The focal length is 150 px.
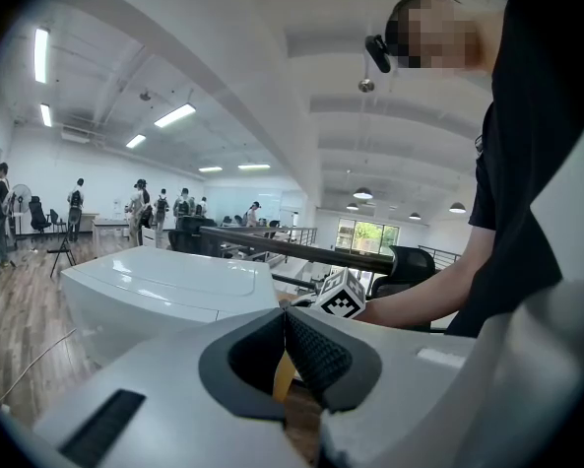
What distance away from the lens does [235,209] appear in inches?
208.14

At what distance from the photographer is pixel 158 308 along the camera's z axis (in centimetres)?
15.2

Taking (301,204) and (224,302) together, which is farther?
(301,204)

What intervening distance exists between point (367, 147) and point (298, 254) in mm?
4293

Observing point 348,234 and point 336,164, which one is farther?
point 348,234

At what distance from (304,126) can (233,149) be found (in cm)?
305.0

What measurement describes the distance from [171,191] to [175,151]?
1.59 m

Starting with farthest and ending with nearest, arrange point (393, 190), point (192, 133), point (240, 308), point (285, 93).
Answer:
1. point (393, 190)
2. point (192, 133)
3. point (285, 93)
4. point (240, 308)

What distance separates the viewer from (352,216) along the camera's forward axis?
5574mm

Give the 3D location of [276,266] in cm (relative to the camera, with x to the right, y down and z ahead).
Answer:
(-34.6, 72.2, 323.5)

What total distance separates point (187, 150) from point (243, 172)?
2.46m

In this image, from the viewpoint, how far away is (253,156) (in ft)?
15.53

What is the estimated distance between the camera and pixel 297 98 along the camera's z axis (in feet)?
6.99

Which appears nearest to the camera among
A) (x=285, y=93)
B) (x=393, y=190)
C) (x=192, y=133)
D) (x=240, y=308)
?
(x=240, y=308)

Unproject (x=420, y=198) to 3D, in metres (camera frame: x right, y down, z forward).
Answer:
(5.212, -1.413, 4.937)

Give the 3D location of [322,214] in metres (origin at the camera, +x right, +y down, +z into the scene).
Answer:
(1.205, -0.775, 5.772)

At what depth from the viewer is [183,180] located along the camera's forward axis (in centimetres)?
508.3

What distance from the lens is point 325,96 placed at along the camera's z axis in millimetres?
2316

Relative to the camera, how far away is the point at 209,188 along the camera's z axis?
215.01 inches

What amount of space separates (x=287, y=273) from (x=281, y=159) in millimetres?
2269

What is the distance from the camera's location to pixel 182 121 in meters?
2.86

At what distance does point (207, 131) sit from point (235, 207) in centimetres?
275.3

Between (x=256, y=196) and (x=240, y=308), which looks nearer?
(x=240, y=308)
